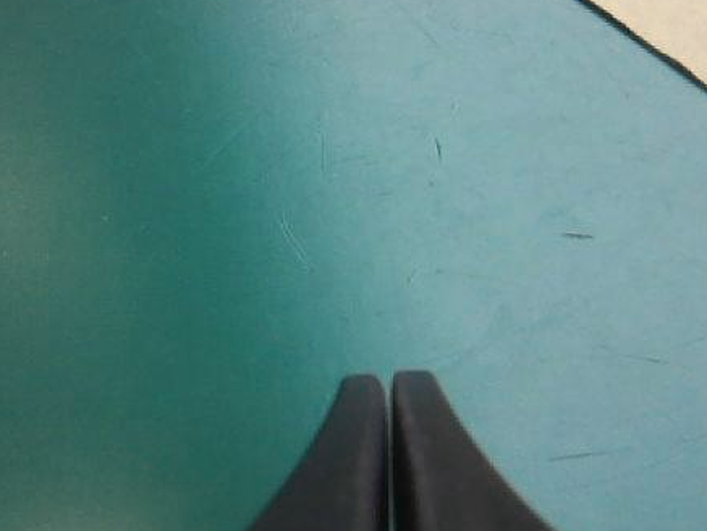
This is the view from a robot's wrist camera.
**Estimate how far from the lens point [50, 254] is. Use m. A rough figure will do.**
0.25

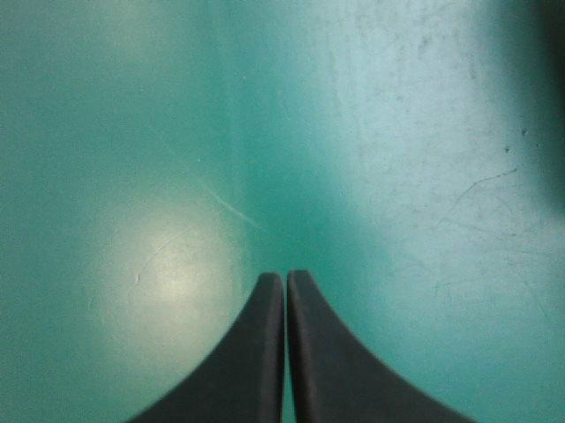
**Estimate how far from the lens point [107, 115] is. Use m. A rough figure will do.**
0.28

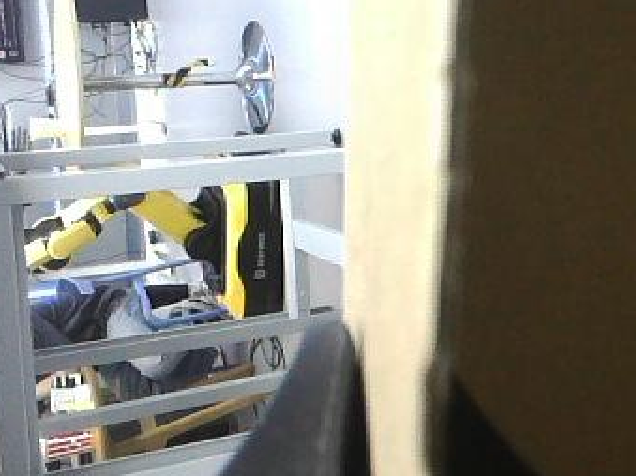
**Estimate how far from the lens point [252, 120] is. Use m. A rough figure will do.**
3.28

